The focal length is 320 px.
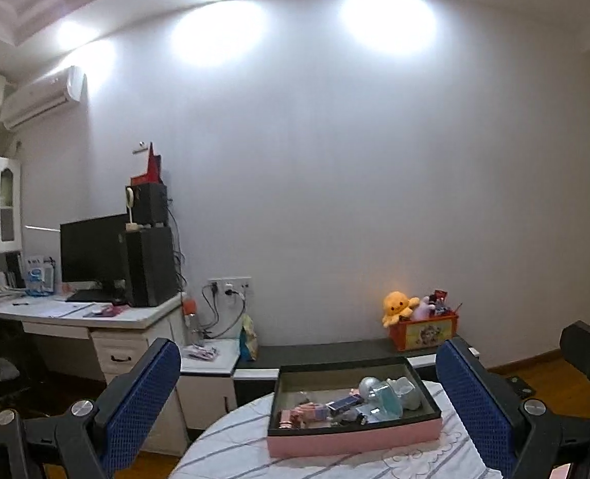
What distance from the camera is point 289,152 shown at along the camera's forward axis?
1574mm

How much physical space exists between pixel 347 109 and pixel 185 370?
4.935 feet

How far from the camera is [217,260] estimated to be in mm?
1609

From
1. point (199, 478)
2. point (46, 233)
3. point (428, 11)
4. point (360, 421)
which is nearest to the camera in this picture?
point (199, 478)

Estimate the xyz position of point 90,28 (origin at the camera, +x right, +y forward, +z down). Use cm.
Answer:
(-139.5, 145.2, -144.5)

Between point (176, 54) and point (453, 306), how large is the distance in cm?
217.9

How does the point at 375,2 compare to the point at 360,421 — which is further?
the point at 375,2

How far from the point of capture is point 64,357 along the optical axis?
1.733m

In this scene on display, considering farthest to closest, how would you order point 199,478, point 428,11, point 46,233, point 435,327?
point 46,233 > point 428,11 > point 435,327 > point 199,478

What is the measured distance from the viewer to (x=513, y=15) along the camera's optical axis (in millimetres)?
1471

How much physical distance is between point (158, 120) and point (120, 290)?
0.966m

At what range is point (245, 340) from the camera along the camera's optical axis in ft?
4.692

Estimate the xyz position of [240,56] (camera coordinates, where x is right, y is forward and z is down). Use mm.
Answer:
(-314, 1570, -1041)

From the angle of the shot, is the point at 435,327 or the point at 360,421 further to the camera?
the point at 435,327

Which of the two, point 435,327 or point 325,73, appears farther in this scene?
point 325,73

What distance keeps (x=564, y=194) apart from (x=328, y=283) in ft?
5.496

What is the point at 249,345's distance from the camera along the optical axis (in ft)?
4.784

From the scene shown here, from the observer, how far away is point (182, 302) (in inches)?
59.53

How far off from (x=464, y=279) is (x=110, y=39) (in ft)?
9.006

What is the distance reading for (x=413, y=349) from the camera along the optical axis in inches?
54.26

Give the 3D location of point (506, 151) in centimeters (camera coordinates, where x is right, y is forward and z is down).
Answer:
(124.4, 152.0, -53.7)

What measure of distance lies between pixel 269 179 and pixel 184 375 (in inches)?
40.43

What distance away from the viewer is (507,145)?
4.982 feet
